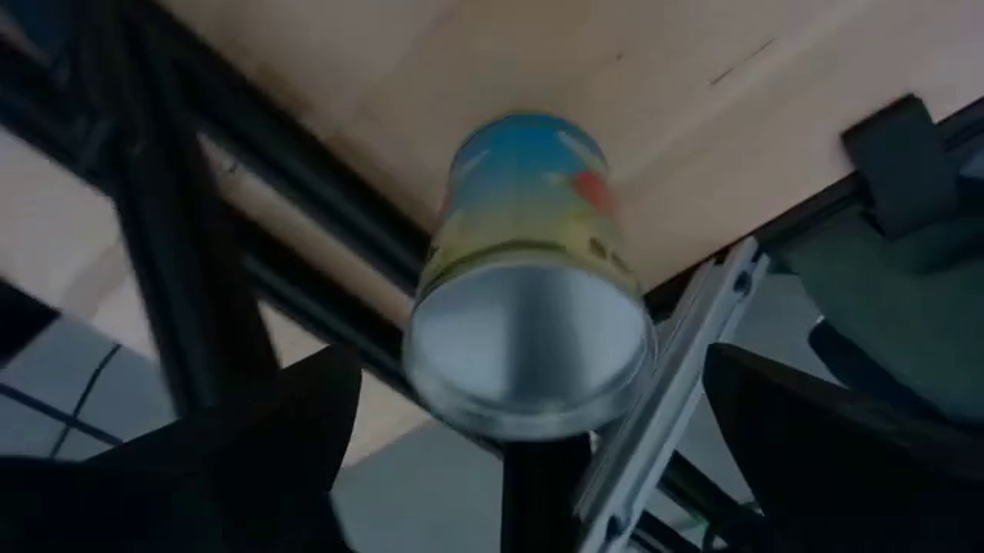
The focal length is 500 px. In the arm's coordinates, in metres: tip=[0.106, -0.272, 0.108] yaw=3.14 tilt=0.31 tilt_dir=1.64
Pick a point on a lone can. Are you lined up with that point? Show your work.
Lone can: at (528, 320)
Spot straight below the gripper: (529, 266)
Error right in the image ≈ 0.000 m
Error up in the image ≈ -0.019 m
Image right, in the arm's axes = (cos(yaw), sin(yaw)) = (cos(3.14), sin(3.14)) = (-1.000, 0.002)
Image up, in the arm's axes = (-sin(yaw), cos(yaw)) = (-0.002, -1.000)
Move = error right * image right + error up * image up = 0.000 * (-1.000, 0.002) + (-0.019) * (-0.002, -1.000) = (0.000, 0.019) m
Goal = tip + move = (0.106, -0.272) + (0.000, 0.019) = (0.106, -0.253) m
Distance to move = sqrt(0.000^2 + 0.019^2) = 0.019 m
Lined up (within 0.02 m)? 0.019 < 0.02, so yes
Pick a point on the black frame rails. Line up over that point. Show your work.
Black frame rails: at (314, 182)
Spot straight below the gripper: (529, 266)
Error right in the image ≈ -0.085 m
Error up in the image ≈ -0.013 m, ignoring height (the point only appears above the landing spot because of the viewpoint)
Image right, in the arm's axes = (cos(yaw), sin(yaw)) = (cos(3.14), sin(3.14)) = (-1.000, 0.002)
Image up, in the arm's axes = (-sin(yaw), cos(yaw)) = (-0.002, -1.000)
Move = error right * image right + error up * image up = -0.085 * (-1.000, 0.002) + (-0.013) * (-0.002, -1.000) = (0.085, 0.013) m
Goal = tip + move = (0.106, -0.272) + (0.085, 0.013) = (0.191, -0.259) m
Distance to move = sqrt(0.085^2 + 0.013^2) = 0.086 m
Already lined up (within 0.02 m)? 0.086 >= 0.02, so no
